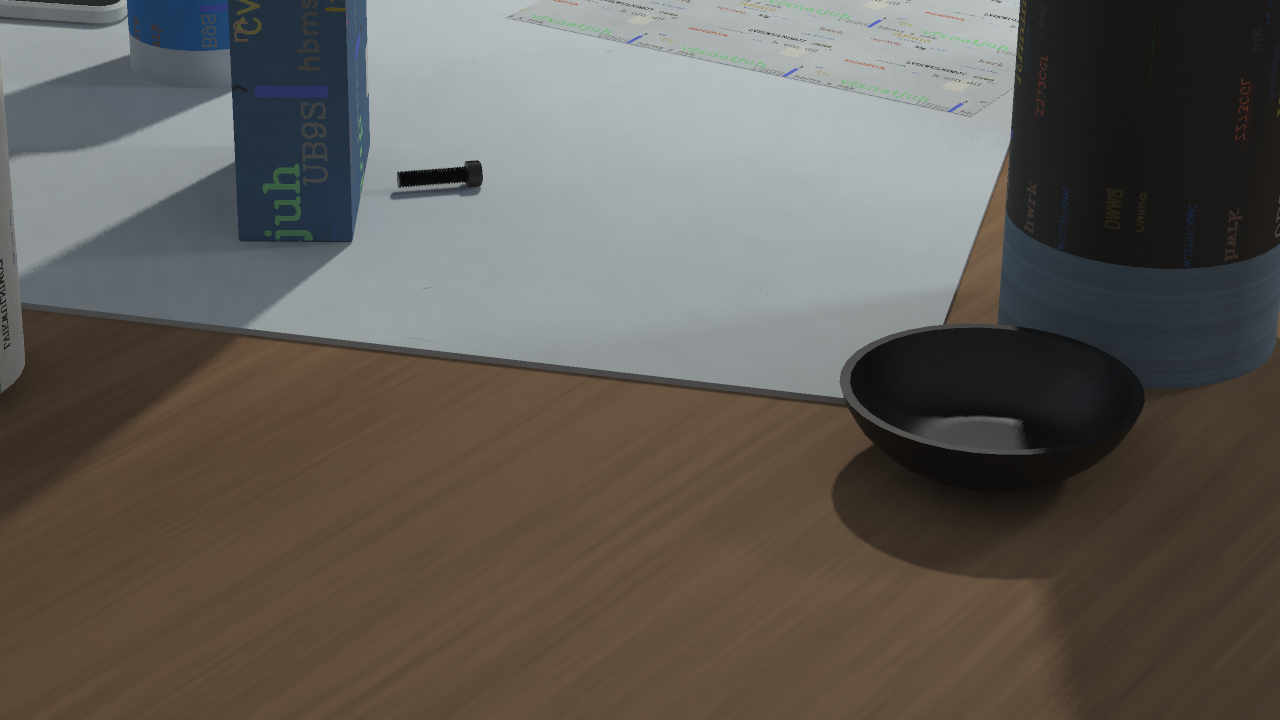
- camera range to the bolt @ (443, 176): 104.6 cm
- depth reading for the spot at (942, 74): 116.5 cm
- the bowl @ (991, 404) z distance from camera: 89.0 cm
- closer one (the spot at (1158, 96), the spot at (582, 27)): the spot at (1158, 96)
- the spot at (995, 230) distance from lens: 102.8 cm
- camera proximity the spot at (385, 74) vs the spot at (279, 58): the spot at (279, 58)
